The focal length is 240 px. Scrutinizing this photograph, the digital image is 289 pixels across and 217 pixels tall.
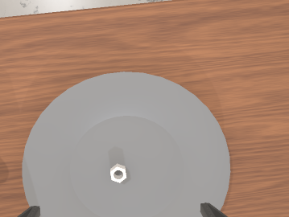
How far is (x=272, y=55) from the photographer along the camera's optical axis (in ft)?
0.849

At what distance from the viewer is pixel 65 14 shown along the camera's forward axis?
0.232m

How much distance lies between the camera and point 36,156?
0.242m

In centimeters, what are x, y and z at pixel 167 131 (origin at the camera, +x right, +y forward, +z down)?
(2.3, 26.0, 2.4)

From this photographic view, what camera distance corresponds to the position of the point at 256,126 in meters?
0.272

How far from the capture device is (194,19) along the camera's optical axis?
24.5 cm

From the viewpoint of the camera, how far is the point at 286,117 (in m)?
0.273

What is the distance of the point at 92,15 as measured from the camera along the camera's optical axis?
0.234m

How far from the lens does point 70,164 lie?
25.7 centimetres

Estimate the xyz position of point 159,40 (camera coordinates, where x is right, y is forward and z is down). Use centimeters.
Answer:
(1.5, 24.5, -7.0)

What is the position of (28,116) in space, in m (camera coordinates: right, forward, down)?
(-0.123, 0.247, 0.009)

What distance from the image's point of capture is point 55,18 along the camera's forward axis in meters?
0.232
